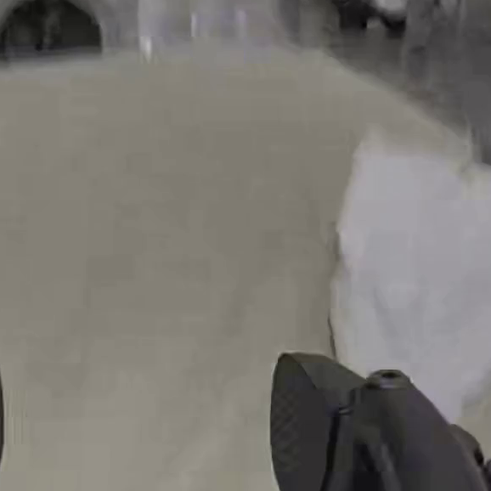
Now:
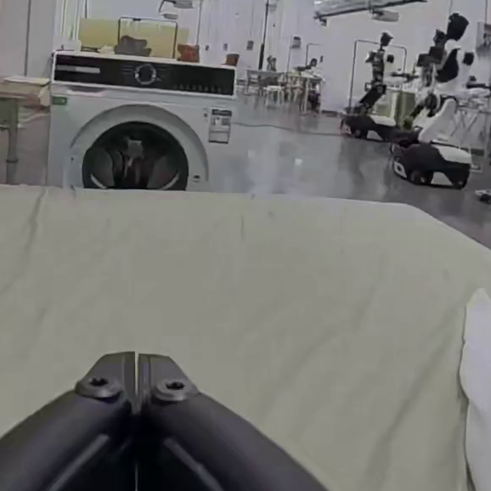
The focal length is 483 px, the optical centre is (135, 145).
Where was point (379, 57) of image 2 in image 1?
out of view
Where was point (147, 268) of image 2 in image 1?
[28, 137]
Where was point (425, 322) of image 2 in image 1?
[310, 170]
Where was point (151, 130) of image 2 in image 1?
[62, 0]
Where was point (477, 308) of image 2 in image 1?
[366, 153]
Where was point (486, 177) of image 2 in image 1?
[422, 27]
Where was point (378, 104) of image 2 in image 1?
out of view
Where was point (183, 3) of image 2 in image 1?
out of view
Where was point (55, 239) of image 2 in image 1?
out of view
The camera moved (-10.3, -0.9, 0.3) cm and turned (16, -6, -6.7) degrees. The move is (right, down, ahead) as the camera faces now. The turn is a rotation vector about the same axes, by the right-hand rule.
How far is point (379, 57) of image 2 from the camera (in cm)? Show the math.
Same point in image 1: out of view, so can't triangulate
Depth by eye ~ 609.7 cm
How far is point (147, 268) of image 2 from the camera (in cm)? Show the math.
Same point in image 1: (28, 137)
Lens distortion: small
Without the rotation = (28, 137) rotated by (-16, 6, 6.7) degrees = (71, 264)
Parallax in x = 71 - 147 = -76 px
Pixels from centre = 71 - 135 = -64 px
Depth = (focal length * move right - pixels from centre * move ahead) / parallax = (483 * (-10.3) - (-64) * 0.3) / (-76) = (-4974.9 - (-19.2)) / (-76) = -4955.7 / (-76) = 65.2 cm
